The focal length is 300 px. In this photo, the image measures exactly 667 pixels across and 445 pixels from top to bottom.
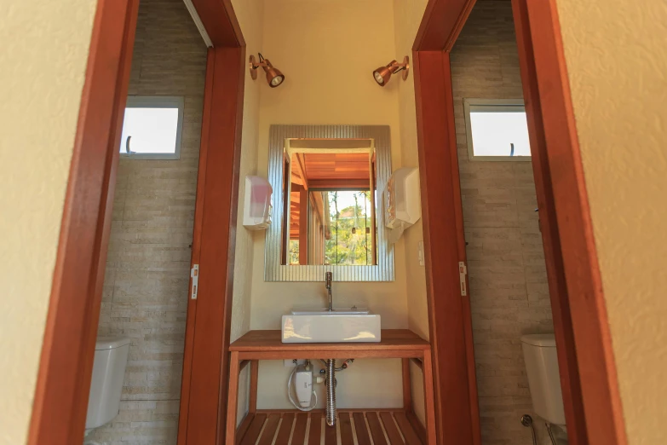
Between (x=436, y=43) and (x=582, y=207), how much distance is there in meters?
1.40

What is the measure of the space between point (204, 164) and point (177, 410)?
145 centimetres

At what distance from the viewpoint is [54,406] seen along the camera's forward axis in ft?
1.65

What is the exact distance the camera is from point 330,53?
2.22 metres

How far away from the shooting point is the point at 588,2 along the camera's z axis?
556 millimetres

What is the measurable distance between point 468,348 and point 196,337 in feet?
4.08

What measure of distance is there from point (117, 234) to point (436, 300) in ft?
6.39

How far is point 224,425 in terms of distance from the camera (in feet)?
4.42

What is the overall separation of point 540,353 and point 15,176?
2.01m

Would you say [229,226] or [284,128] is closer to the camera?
[229,226]

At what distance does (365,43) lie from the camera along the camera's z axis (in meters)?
2.24

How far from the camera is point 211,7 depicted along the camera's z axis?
4.50 feet

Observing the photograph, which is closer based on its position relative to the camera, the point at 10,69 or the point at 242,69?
the point at 10,69

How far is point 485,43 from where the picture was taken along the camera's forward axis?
6.75 ft

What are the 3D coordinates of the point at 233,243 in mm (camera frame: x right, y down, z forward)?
(-503, 105, 1498)

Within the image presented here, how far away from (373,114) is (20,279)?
204 centimetres

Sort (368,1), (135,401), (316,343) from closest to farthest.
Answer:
(316,343)
(135,401)
(368,1)

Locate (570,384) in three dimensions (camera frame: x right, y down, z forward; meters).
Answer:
(0.45, 0.31, 0.56)

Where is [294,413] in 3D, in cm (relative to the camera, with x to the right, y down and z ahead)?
(-24, 116, 182)

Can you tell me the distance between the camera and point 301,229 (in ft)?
6.71

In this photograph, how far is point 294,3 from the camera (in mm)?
2264

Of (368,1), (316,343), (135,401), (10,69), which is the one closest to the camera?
(10,69)

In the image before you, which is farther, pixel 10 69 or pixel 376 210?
pixel 376 210
